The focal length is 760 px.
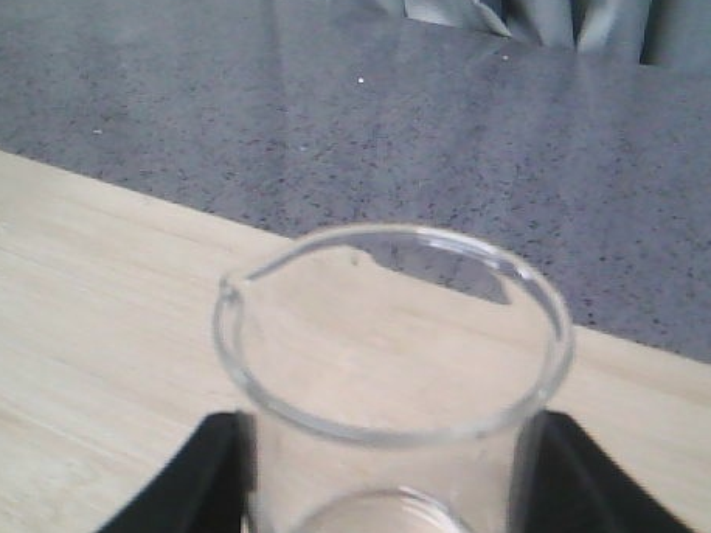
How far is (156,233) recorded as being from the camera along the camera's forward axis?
239 millimetres

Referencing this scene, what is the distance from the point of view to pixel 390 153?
13.43 inches

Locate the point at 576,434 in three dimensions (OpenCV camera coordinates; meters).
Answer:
(0.030, 0.023, 0.102)

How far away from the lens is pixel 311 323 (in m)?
0.12

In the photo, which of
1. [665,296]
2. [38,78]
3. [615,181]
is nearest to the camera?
[665,296]

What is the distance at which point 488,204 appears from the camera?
0.30m

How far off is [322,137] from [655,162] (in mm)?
154

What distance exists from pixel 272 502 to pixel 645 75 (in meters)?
0.41

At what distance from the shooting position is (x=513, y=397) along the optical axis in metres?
0.12

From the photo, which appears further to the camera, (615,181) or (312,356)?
(615,181)

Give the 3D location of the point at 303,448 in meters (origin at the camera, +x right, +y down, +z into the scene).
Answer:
(-0.007, 0.024, 0.102)

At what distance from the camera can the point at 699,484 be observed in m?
0.16

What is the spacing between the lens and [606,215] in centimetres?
29.6

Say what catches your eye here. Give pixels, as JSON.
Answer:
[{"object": "clear glass beaker", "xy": [388, 356]}]

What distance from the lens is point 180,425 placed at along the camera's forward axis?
16.8 cm

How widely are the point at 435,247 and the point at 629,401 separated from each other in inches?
3.39

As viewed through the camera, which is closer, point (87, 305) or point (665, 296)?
point (87, 305)

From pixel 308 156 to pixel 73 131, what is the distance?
0.11 m
